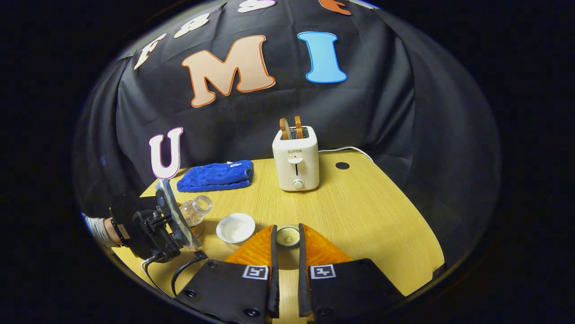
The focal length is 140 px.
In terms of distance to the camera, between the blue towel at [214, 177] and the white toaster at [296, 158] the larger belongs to the blue towel.
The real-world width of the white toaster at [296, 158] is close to 11.6 cm.
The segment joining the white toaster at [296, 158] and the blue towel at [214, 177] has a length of 35.6 cm.
